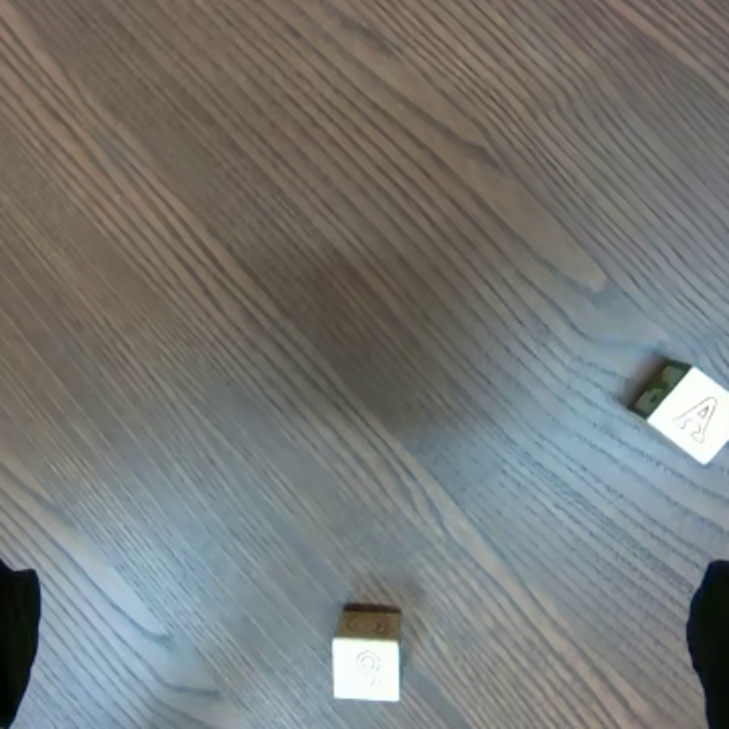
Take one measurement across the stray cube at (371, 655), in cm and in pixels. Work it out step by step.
Actual span ≈ 3.0 cm
Edge pixels: (333, 655), (397, 655)
Span in the image = 397 - 333 = 64 px
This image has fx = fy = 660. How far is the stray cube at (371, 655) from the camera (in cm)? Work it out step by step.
Distance from the camera = focal length * actual span / span in the image = 660 * 3.0 / 64 = 30.9 cm
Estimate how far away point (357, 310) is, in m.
0.316
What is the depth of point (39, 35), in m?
0.328
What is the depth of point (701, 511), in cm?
30.0
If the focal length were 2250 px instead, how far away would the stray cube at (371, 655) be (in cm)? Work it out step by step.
Distance from the camera = focal length * actual span / span in the image = 2250 * 3.0 / 64 = 105.5 cm
